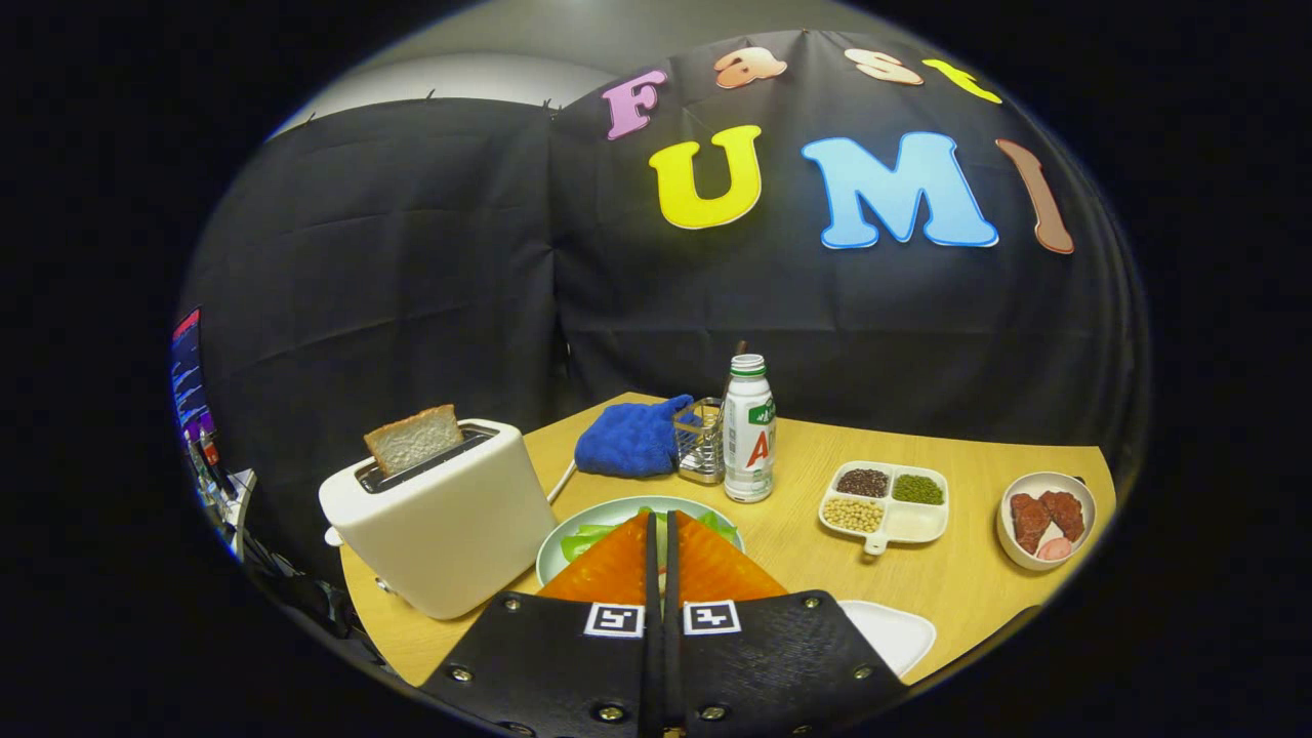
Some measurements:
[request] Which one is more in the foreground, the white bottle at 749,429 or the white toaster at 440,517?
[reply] The white toaster
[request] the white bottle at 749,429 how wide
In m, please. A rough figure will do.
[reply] ~0.06 meters
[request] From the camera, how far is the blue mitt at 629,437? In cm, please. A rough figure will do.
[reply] ~50 centimeters
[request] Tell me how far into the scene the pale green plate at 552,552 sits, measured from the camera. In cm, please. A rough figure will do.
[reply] ~29 centimeters
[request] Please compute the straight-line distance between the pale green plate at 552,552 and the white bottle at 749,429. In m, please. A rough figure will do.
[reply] ~0.27 meters
